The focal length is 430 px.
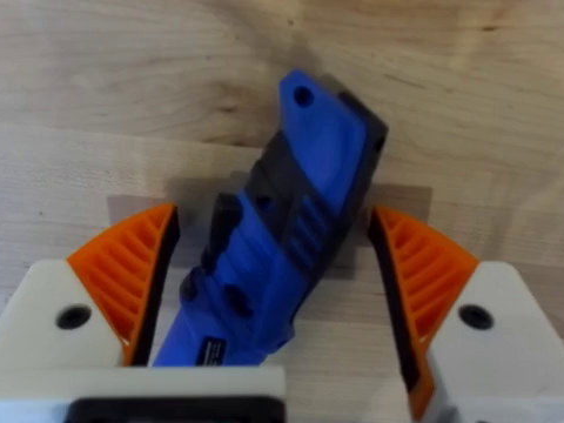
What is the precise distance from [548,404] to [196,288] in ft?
0.45

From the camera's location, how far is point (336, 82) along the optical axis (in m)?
0.18

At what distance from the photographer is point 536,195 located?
0.20m

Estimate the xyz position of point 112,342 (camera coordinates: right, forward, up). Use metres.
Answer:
(-0.048, 0.119, -0.037)

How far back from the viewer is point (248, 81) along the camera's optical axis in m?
0.18

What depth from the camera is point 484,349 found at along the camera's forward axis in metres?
0.12

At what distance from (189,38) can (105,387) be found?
0.13 meters

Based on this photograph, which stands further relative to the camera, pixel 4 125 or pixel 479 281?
pixel 4 125

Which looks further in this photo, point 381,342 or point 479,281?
point 381,342

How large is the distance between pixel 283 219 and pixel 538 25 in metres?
0.13

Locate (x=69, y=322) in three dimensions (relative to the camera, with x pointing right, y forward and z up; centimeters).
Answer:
(-6.4, 12.8, -3.4)

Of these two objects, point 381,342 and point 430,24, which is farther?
point 381,342

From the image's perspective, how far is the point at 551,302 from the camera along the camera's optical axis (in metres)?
0.23

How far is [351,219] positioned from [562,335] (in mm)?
145

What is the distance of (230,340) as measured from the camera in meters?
0.19

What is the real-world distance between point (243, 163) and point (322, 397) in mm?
151

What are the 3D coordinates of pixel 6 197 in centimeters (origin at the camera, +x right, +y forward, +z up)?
(-13.1, 19.9, 0.6)

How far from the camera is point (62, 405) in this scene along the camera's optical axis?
0.322 feet

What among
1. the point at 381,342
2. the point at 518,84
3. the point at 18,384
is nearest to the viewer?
the point at 18,384

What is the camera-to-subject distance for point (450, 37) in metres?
0.17

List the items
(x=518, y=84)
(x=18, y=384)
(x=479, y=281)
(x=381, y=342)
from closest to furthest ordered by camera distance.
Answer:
(x=18, y=384), (x=479, y=281), (x=518, y=84), (x=381, y=342)

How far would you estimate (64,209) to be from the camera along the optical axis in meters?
0.20

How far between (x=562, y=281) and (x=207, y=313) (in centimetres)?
17.9
